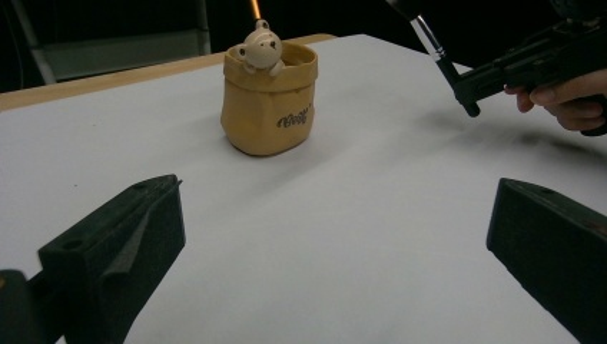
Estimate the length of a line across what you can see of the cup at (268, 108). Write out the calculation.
Physical size ≈ 9.7 cm
Endpoints: (266, 154), (272, 31)
Apparent size = sqrt((272 - 266)^2 + (154 - 31)^2) = 123 px
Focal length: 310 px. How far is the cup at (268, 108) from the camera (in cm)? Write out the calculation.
Distance = focal length * physical size / apparent size = 310 * 9.7 / 123 = 24.4 cm
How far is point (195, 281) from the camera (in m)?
0.173
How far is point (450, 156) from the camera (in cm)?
30.2
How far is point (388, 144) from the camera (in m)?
0.311
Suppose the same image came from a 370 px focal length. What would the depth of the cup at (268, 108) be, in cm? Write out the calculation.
Distance = focal length * physical size / apparent size = 370 * 9.7 / 123 = 29.2 cm
